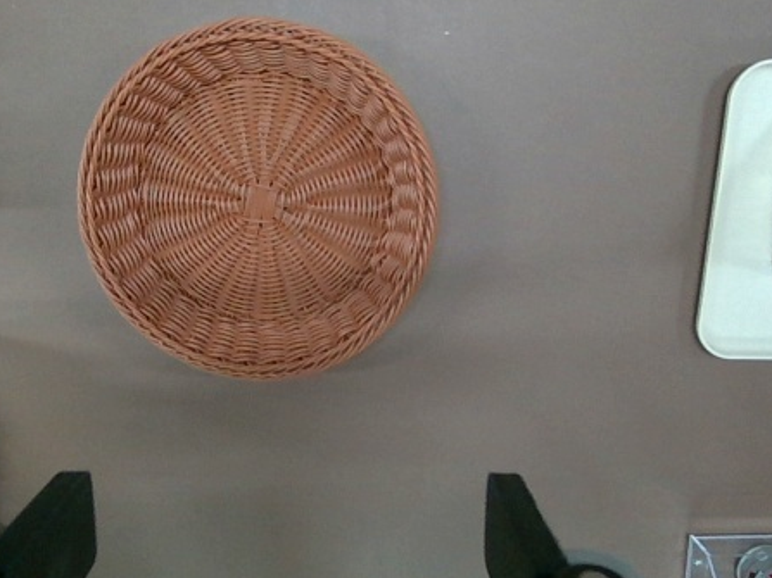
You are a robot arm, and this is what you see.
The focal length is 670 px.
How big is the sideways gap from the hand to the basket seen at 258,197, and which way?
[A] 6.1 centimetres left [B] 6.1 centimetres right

[A]

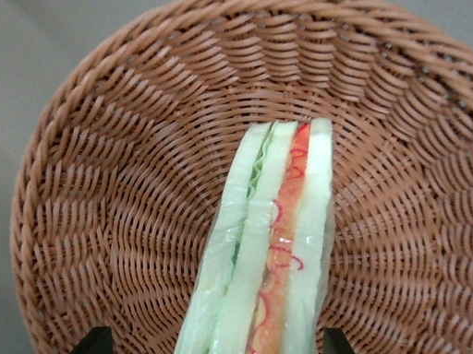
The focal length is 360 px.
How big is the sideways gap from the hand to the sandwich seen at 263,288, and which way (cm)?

1.8 centimetres right

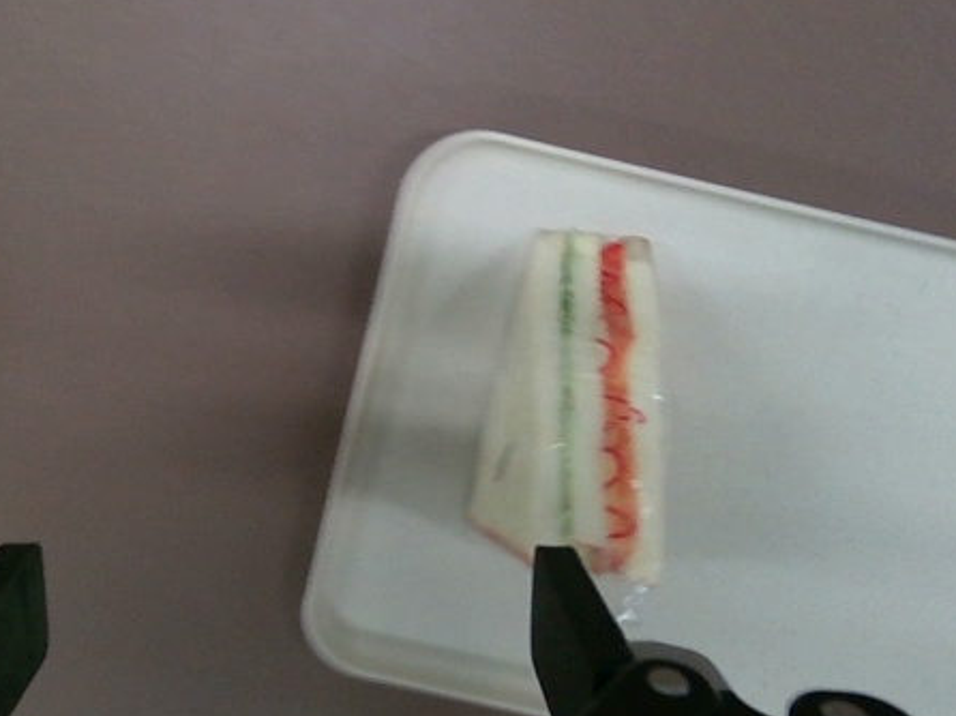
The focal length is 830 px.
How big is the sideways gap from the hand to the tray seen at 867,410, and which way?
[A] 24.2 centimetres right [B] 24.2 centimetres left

[A]

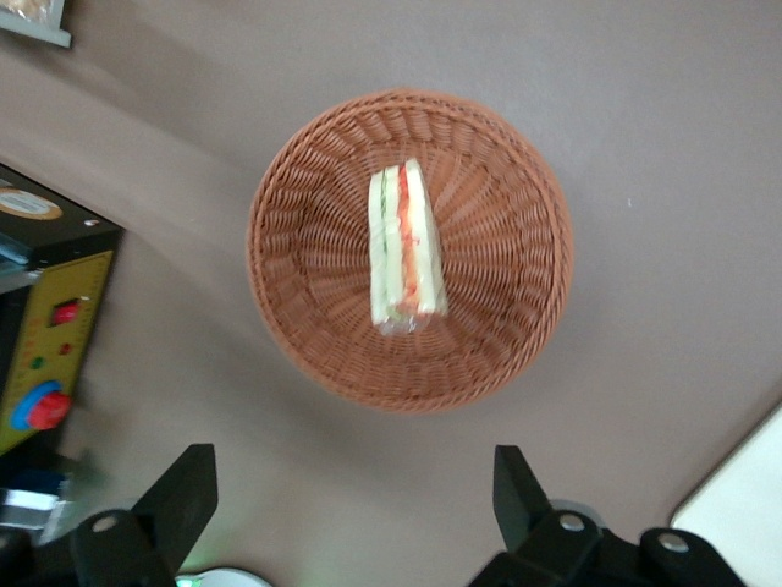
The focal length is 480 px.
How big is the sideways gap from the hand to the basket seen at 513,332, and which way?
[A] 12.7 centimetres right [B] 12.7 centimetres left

[A]

